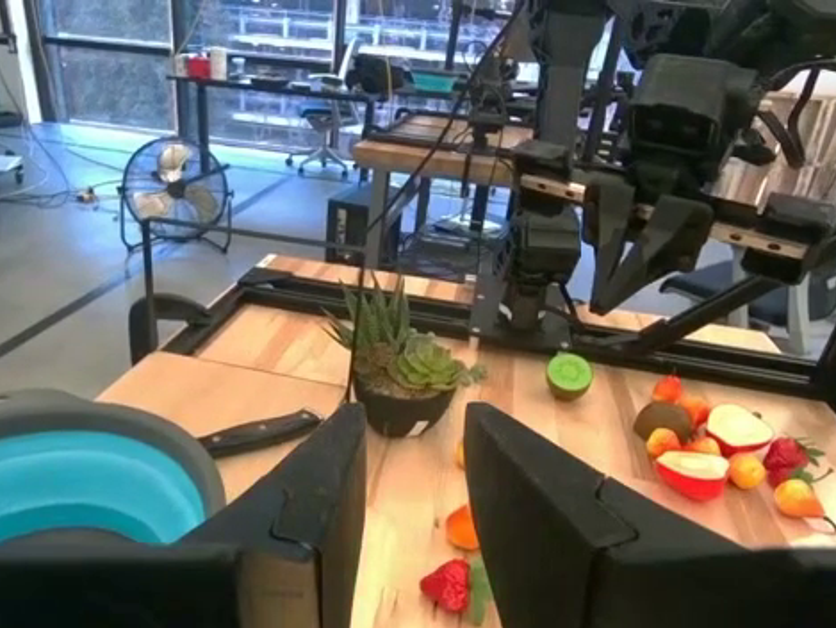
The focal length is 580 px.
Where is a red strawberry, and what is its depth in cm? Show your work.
Position in the image: (444, 586)
Opposite edges: (419, 584), (467, 586)
Span in the image = √((467 − 419)² + (586 − 584)²) = 48 px
Actual span ≈ 3.3 cm
Distance from the camera = focal length × actual span / span in the image = 580 × 3.3 / 48 = 39.9 cm
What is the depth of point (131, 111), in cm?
463.9
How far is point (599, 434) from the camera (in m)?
0.577
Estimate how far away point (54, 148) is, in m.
4.344
